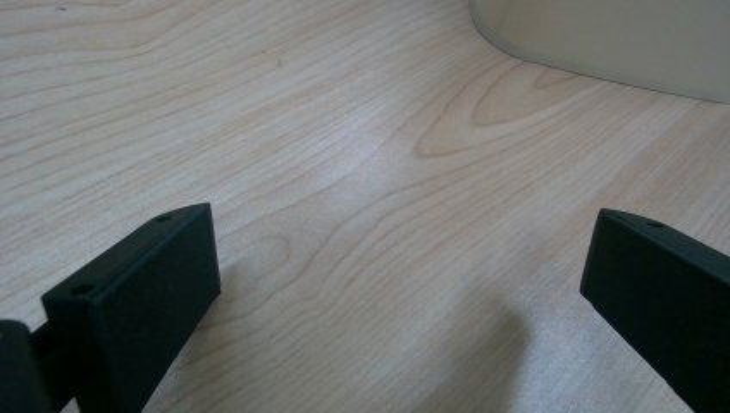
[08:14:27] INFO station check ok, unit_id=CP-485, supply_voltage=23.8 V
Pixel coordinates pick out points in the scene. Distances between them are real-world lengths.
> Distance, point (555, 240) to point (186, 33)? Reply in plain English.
Straight line: 0.152 m.
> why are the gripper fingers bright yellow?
They aren't yellow, the fingers are black.
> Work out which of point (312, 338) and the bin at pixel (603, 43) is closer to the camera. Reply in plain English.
Closer: point (312, 338)
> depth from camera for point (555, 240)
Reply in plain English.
Its depth is about 0.120 m.
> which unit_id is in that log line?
CP-485
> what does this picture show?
It shows an open black gripper over a pale wood-grain surface, with part of a beige object at the top right.
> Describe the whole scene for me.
Two black gripper fingers reach in from the lower left and right over a light wood-grain surface. A smooth beige object with a rounded corner is partly visible at the top right. Nothing is between the fingers, and there are soft shadows on the surface near the bottom.
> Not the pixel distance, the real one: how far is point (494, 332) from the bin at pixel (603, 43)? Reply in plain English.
About 0.135 m.
